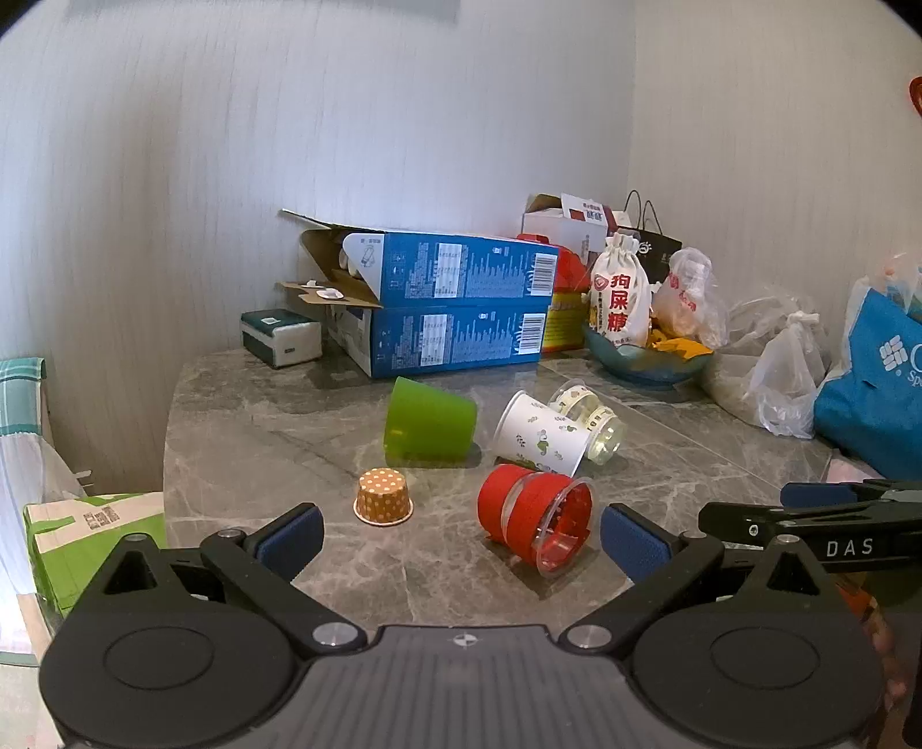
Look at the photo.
- If the image is rotated 180 degrees, which side of the white leaf-print paper cup at [541, 434] does the tissue pack end up on: right or left?
- right
- Suppose a gust pushed the tissue pack leftward in the camera's view. Would that bring it nearer to the white leaf-print paper cup at [541, 434] side to side?
- no
- Cropping in from just one edge, from which edge, top or bottom, would the tissue pack survive longer than the orange dotted baking cup at [382, 496]?
- bottom
